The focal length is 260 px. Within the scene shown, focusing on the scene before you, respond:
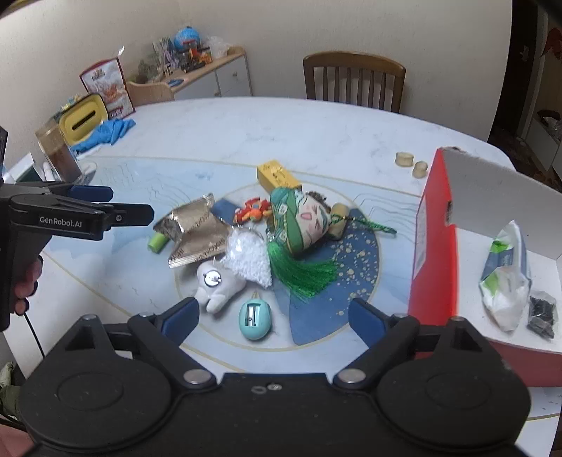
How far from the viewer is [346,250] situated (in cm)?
29.8

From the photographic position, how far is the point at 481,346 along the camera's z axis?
6.1 centimetres

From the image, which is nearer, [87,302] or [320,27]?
[87,302]

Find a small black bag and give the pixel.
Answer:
(542, 310)

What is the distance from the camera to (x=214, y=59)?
1.018 meters

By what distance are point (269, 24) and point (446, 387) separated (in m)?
1.386

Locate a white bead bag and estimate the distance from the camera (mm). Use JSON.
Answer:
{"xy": [247, 258], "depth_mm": 273}

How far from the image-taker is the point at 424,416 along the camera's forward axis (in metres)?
0.039

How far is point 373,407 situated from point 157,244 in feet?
1.074

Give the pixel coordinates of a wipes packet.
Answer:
[506, 274]

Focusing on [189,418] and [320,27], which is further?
[320,27]

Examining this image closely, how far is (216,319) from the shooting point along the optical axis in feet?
0.849

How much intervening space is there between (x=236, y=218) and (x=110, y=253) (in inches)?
7.99

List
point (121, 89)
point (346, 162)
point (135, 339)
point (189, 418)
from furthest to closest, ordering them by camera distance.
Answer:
1. point (121, 89)
2. point (346, 162)
3. point (135, 339)
4. point (189, 418)

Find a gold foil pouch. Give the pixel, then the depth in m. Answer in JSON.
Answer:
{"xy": [193, 229], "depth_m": 0.285}

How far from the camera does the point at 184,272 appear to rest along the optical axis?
0.301 m

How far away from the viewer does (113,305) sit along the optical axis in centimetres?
27.9

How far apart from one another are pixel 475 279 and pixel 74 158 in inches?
31.09

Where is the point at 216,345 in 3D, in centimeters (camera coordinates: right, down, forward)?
(-5.8, 10.5, 24.1)

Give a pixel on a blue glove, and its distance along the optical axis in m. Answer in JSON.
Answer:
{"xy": [108, 132], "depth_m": 0.599}

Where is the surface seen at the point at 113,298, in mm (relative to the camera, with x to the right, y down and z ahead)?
(-208, 76, 285)

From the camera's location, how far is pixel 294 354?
22.8 centimetres

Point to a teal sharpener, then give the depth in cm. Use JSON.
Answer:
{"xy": [254, 318], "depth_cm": 23.7}
